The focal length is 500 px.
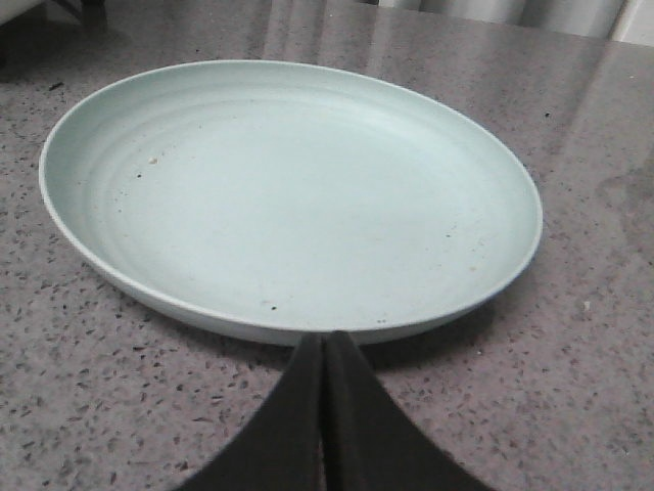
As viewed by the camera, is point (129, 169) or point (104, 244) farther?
point (129, 169)

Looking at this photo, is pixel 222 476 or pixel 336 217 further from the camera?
pixel 336 217

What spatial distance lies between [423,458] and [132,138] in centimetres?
21.7

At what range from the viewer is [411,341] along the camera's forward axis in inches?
6.88

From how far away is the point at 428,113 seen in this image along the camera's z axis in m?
0.278

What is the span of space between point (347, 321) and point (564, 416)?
7.4 cm

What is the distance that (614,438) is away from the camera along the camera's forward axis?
15.5 centimetres

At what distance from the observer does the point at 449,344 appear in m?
0.176

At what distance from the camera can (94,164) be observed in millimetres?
216

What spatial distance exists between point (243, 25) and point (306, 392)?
0.399m

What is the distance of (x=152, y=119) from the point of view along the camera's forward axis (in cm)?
25.3

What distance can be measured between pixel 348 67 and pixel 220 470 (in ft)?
1.159

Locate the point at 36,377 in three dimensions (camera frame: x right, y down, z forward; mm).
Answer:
(-85, 41, 145)

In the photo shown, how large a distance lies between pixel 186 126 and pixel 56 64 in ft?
0.385

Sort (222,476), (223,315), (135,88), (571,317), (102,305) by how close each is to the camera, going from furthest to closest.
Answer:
1. (135,88)
2. (571,317)
3. (102,305)
4. (223,315)
5. (222,476)

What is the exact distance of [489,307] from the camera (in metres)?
0.193

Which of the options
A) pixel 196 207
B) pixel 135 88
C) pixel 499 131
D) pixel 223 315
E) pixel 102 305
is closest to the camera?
pixel 223 315

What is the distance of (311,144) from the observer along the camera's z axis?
0.270 meters

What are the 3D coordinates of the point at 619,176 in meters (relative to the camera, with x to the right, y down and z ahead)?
(0.168, -0.034, 0.294)

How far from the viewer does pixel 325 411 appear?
0.090m

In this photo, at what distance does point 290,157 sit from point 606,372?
0.167 meters

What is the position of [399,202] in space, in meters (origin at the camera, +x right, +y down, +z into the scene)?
(0.032, -0.016, 0.238)
